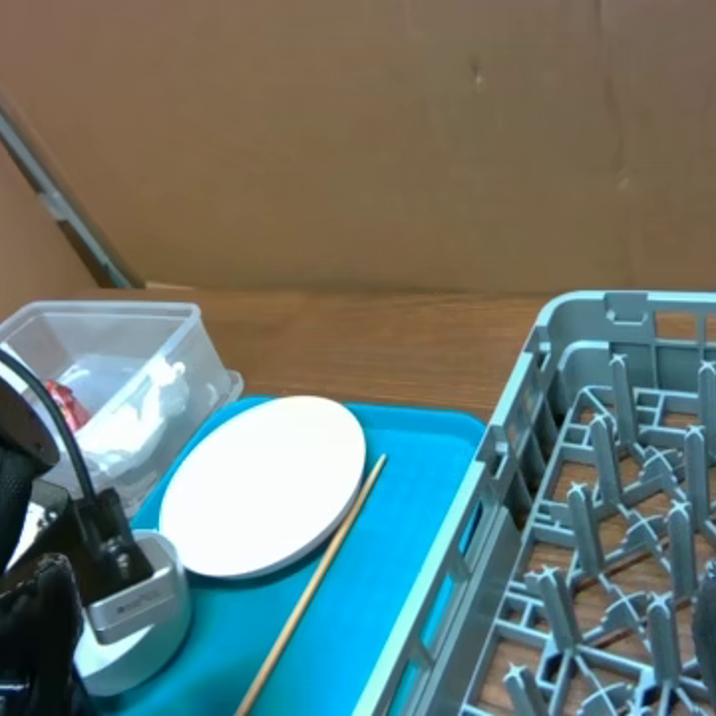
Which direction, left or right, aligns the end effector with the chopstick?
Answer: Left.
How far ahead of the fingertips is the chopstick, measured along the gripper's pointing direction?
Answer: 32.3 centimeters.
